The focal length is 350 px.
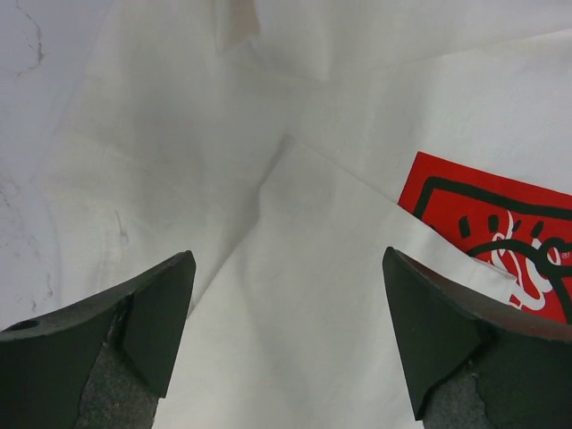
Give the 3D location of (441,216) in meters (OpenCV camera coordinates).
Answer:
(0.088, 0.000, 0.204)

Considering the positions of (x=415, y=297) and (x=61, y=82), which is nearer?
(x=415, y=297)

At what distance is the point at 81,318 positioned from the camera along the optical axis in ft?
0.26

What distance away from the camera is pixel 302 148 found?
17.6 centimetres

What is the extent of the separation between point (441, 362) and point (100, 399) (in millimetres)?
85

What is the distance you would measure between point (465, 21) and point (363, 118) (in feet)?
0.22

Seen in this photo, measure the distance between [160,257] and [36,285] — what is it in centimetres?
6.1

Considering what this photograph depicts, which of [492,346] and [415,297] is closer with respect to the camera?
[492,346]

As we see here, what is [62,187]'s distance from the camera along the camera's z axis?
16.0 centimetres

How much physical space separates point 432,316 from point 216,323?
0.13 m

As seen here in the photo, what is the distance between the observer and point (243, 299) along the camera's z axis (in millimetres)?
196

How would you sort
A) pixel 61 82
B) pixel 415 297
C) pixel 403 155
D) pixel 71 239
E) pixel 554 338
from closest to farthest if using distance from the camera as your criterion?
pixel 554 338
pixel 415 297
pixel 61 82
pixel 71 239
pixel 403 155

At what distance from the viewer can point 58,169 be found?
0.16 m

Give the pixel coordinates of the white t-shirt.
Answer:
(295, 223)

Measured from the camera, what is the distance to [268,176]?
0.18 metres

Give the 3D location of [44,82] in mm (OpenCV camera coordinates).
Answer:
(-104, -56, 146)

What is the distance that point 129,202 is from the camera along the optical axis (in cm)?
16.8

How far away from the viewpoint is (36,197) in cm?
15.9
